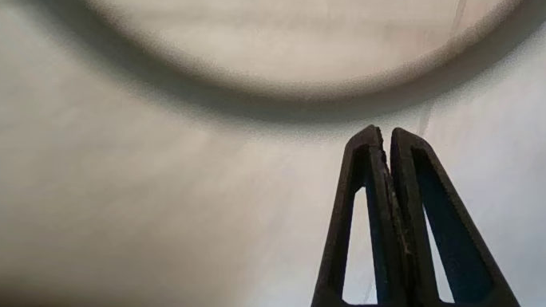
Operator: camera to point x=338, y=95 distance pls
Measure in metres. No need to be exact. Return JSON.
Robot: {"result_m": 0.27}
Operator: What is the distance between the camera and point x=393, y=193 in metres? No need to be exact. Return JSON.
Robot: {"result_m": 0.11}
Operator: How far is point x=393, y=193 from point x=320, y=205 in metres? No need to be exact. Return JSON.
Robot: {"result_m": 0.24}
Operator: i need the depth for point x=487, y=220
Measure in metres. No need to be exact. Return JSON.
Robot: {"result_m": 0.35}
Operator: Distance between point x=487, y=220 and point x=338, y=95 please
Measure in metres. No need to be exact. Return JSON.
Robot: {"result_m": 0.16}
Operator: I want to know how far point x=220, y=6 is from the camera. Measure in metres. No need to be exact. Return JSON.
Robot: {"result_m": 0.24}
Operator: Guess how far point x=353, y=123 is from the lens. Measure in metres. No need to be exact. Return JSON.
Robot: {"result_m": 0.29}
